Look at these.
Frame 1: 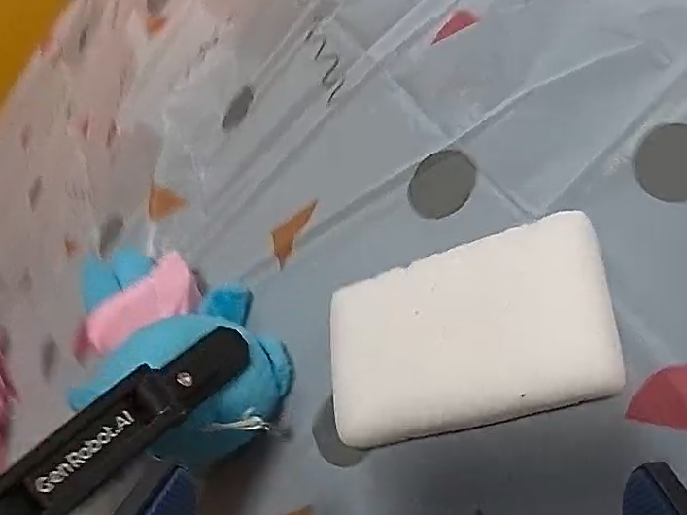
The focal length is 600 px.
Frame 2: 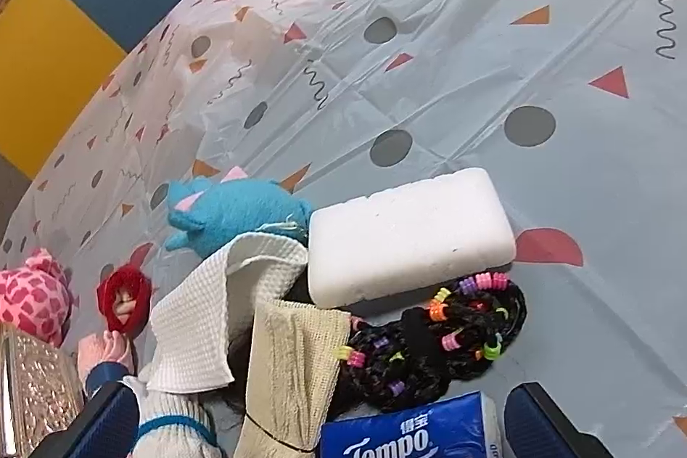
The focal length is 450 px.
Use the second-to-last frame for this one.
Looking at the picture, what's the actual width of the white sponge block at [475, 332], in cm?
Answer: I'd say 5.9 centimetres.
